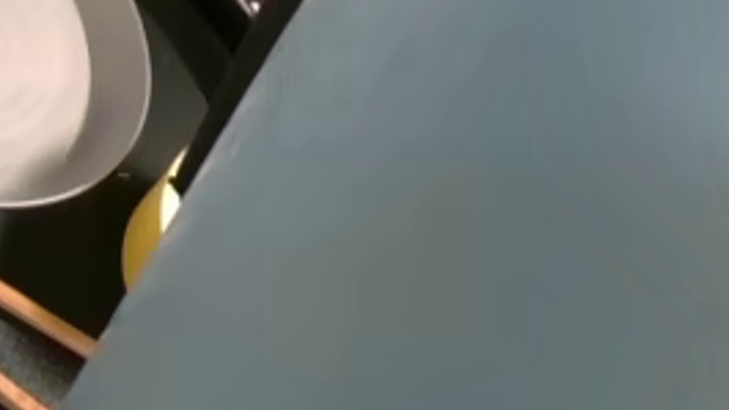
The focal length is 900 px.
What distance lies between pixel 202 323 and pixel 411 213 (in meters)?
0.018

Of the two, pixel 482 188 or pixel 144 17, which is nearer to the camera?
pixel 482 188

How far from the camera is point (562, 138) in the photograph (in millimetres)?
69

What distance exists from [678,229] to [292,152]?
0.033 metres

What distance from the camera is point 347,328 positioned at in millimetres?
66

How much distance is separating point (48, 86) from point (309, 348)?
413 millimetres

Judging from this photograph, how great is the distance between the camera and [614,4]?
7.4 cm

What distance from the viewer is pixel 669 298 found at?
0.205 feet

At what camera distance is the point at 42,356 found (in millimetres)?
397

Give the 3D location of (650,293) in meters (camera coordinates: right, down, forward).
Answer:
(0.021, 0.006, 0.063)

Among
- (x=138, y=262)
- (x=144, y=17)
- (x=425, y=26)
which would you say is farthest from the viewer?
(x=144, y=17)

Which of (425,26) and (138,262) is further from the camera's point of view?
(138,262)

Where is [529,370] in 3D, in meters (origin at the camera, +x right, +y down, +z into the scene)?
(0.011, 0.011, 0.061)

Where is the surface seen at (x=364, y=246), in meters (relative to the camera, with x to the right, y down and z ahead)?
(0.000, 0.003, 0.069)

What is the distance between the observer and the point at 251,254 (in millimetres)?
74

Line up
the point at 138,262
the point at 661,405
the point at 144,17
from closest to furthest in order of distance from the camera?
1. the point at 661,405
2. the point at 138,262
3. the point at 144,17

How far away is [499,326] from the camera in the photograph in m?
0.062

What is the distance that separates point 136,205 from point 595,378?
42.0 centimetres

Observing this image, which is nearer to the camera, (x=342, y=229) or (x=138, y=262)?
(x=342, y=229)

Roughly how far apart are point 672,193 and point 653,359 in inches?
0.52

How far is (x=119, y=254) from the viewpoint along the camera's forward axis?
445 mm

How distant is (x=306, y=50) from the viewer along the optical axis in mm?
89
